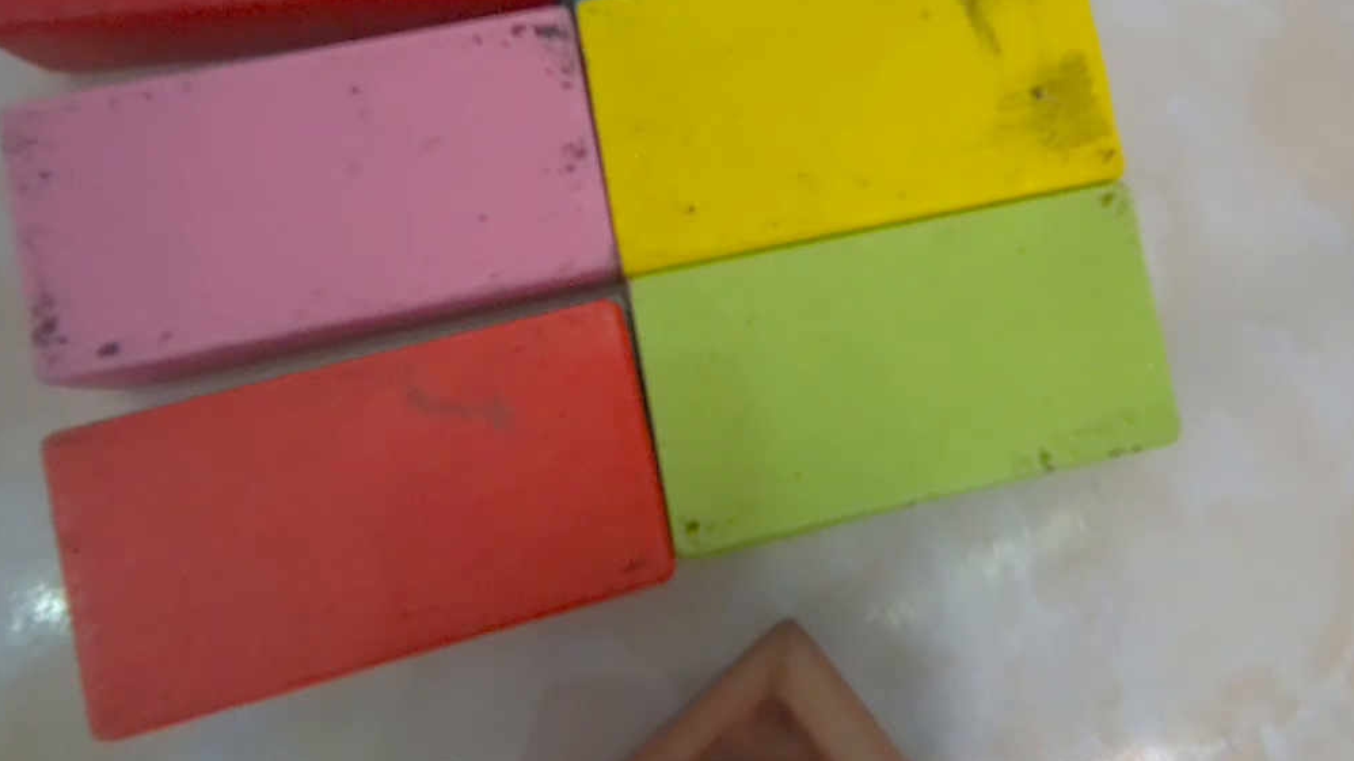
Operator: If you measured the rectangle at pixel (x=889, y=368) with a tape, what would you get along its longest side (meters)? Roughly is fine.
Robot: About 0.06 m
